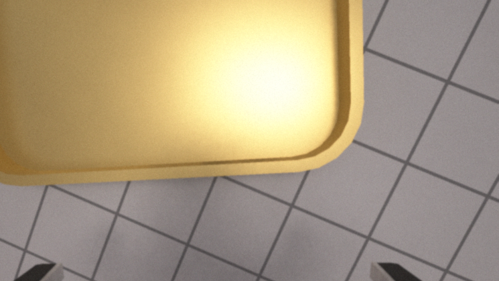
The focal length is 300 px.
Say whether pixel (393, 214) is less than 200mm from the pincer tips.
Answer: Yep
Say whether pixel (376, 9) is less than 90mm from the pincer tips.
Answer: Nope
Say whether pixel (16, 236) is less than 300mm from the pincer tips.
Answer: Yep
